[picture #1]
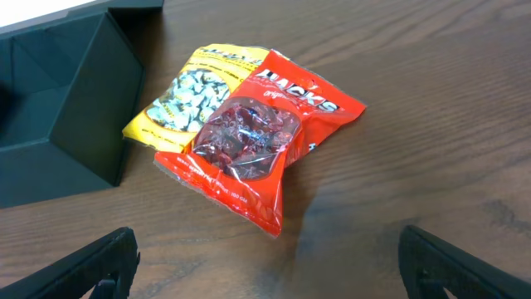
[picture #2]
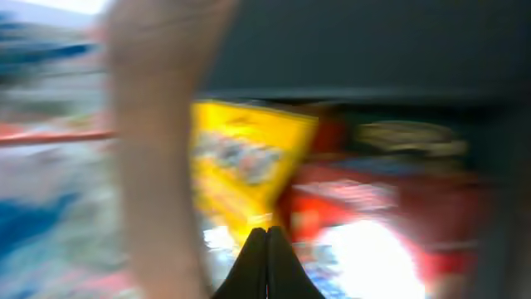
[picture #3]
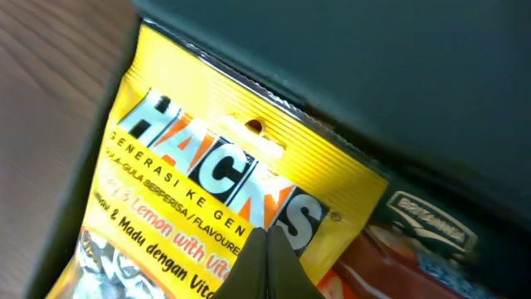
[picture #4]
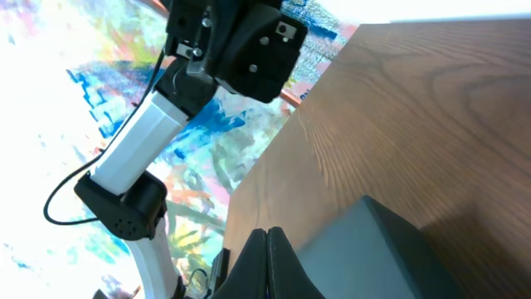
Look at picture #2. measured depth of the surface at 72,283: 40.5 in.
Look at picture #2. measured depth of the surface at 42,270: 37.8 in.
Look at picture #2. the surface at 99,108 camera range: 39.8 in.
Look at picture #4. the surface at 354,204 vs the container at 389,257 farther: The surface at 354,204.
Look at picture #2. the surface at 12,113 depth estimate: 33.9 in.
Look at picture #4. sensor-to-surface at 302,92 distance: 47.3 in.
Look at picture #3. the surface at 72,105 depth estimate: 8.0 in.
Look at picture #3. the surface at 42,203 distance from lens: 8.7 in.
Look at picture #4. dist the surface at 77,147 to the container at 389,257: 58.8 in.
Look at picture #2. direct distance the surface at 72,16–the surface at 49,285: 38.3 in.
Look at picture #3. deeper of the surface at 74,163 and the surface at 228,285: The surface at 74,163.
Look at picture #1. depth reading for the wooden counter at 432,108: 9.1 in.
